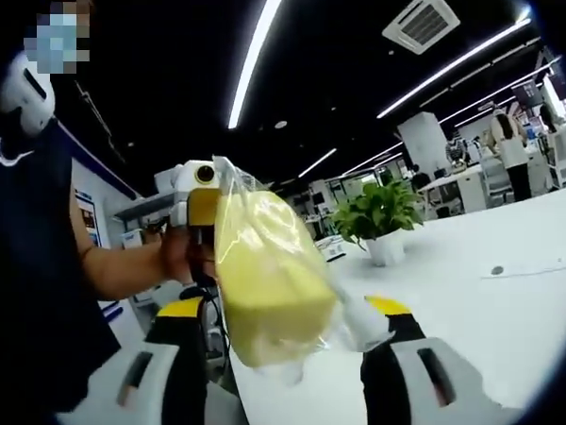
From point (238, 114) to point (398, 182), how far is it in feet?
8.462

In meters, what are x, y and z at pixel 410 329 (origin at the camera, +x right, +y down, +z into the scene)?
(0.057, 0.052, 0.064)

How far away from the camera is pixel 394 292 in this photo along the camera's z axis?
473mm

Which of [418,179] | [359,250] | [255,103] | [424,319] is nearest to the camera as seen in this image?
[424,319]

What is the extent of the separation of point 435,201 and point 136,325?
542.0 cm

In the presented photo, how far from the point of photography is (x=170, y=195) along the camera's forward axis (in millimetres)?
2098

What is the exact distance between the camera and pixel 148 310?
2.037 meters

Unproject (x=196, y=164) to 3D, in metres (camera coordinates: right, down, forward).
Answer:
(-0.111, -0.061, 0.234)

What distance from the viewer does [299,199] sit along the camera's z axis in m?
5.735

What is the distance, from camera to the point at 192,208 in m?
0.141

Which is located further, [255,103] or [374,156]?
[374,156]

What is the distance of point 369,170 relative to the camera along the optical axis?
5273mm

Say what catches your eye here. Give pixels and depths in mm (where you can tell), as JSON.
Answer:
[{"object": "white table", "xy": [509, 320]}, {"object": "yellow silicone block", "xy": [269, 273]}, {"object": "potted plant", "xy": [382, 221], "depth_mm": 641}]

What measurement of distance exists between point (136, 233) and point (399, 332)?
259.8 centimetres

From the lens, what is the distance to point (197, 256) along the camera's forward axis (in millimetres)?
235

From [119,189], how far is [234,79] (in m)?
2.482

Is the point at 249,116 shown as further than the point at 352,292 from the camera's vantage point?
Yes

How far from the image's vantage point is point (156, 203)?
216.8 centimetres
